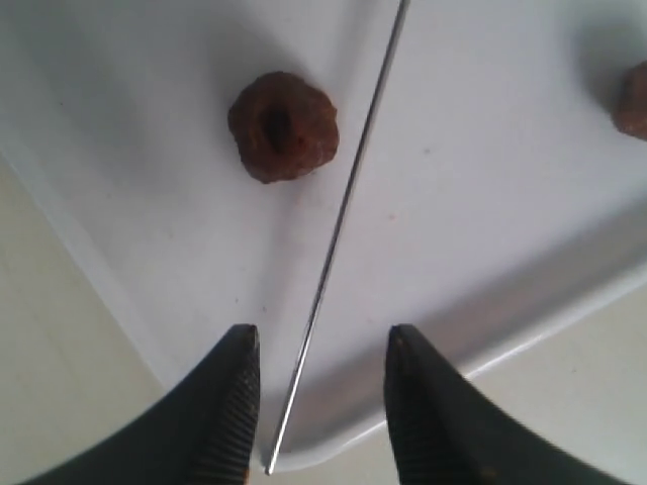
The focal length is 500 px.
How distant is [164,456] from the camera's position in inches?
2.60

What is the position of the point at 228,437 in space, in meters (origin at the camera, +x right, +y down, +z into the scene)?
(-0.016, 0.037, 0.086)

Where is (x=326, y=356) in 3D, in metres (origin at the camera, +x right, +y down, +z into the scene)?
(0.001, 0.043, 0.163)

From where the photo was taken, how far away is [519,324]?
6.46 inches

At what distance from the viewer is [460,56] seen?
150 millimetres

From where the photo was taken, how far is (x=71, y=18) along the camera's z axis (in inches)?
5.48

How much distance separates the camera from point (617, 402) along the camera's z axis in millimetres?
175

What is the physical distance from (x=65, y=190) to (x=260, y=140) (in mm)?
64

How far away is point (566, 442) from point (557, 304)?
5.3cm

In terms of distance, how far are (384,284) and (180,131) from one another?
7.8cm

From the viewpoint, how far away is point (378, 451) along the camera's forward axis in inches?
6.71

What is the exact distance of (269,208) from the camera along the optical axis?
0.153 m

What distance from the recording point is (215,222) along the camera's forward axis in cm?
15.2

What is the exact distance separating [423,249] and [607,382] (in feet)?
0.270

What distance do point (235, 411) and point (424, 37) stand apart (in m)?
0.115

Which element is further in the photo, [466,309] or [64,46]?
[466,309]

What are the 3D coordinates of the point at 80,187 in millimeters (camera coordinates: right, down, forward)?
(-70, -11, 146)

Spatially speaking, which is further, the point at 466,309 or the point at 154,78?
the point at 466,309

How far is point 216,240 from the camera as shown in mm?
153

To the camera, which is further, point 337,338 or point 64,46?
point 337,338

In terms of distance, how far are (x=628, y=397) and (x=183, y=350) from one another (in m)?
0.153
